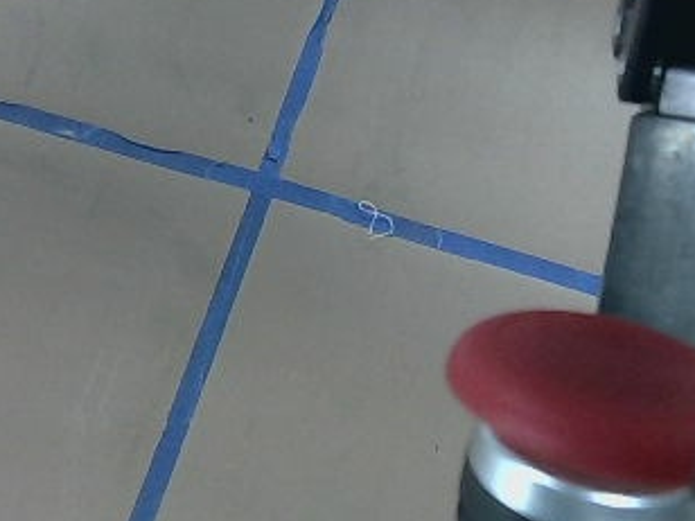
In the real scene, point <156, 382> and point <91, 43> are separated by 167 mm, point to point.
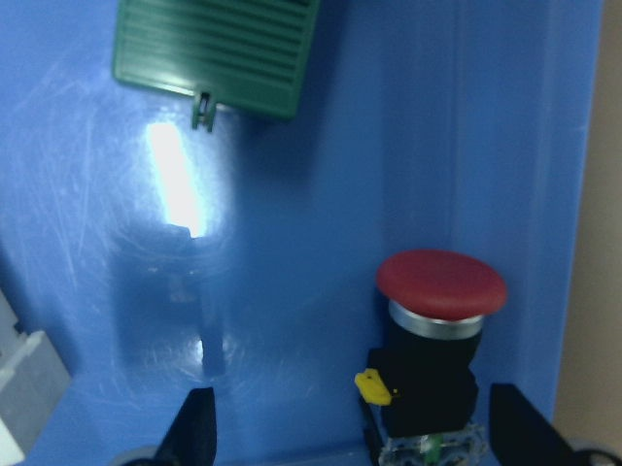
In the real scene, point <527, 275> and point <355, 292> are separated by 55 mm, point to point.
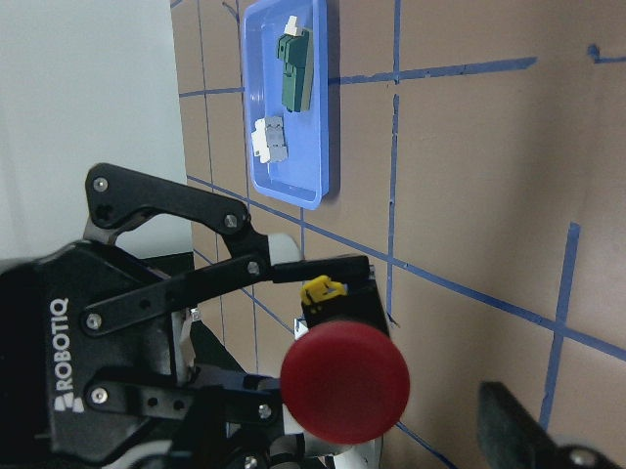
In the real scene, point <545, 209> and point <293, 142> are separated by 471 mm, point to point.
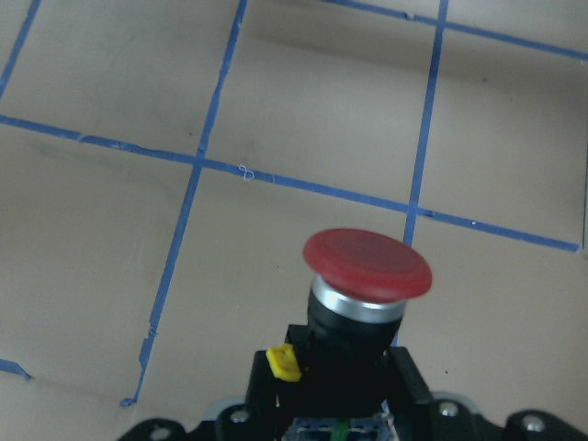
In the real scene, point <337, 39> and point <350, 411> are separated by 471 mm, point to point.
